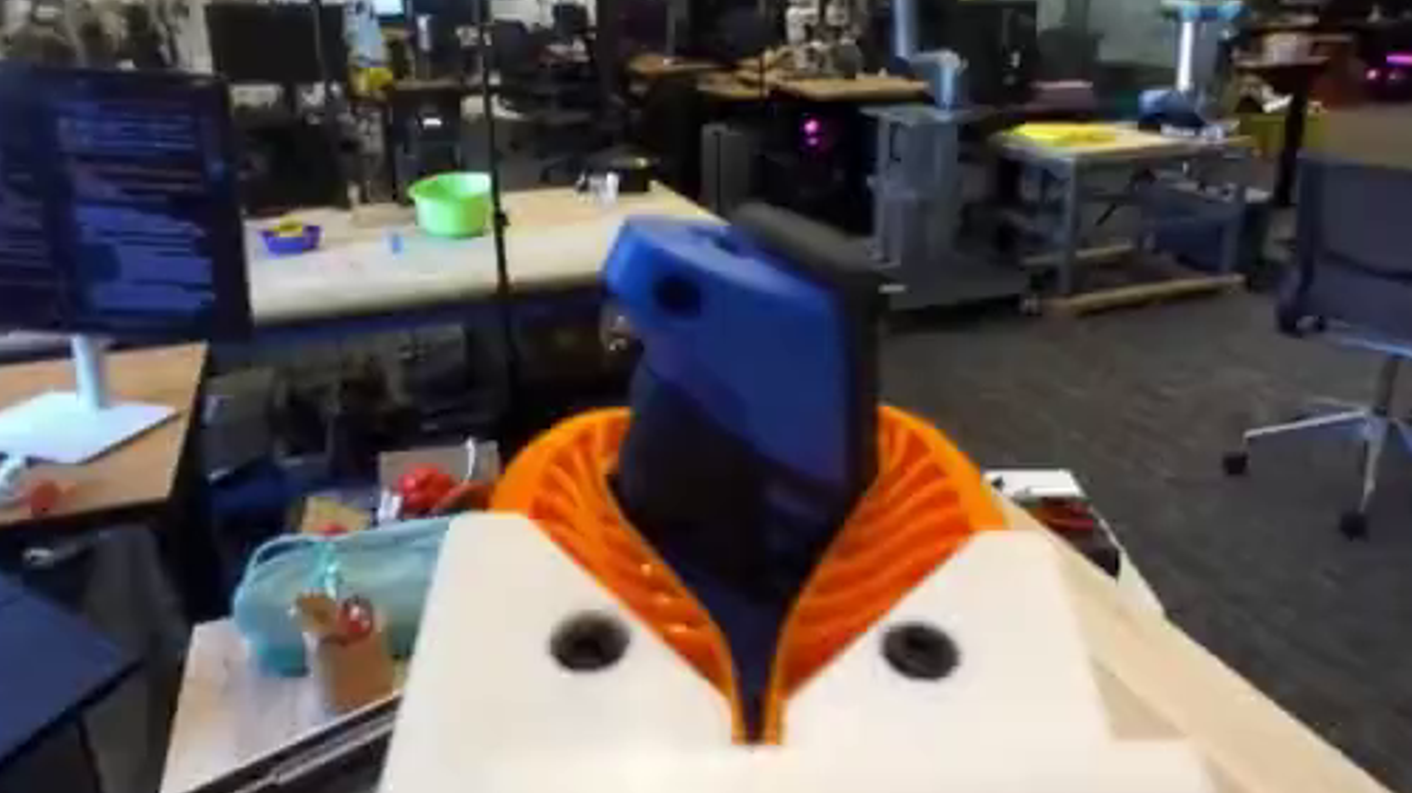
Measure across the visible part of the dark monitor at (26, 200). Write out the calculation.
Actual size ≈ 36.1 cm
Edges: (19, 324), (35, 68)
Size in pixels = √((35 − 19)² + (324 − 68)²) = 256 px
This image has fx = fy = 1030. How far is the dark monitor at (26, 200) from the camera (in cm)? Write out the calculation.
Distance = focal length × actual size / size in pixels = 1030 × 36.1 / 256 = 145.2 cm
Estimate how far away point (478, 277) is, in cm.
230.3
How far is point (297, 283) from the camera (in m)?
2.255
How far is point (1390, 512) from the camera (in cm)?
272.1
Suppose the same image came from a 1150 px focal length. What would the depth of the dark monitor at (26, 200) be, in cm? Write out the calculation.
Distance = focal length × actual size / size in pixels = 1150 × 36.1 / 256 = 162.2 cm
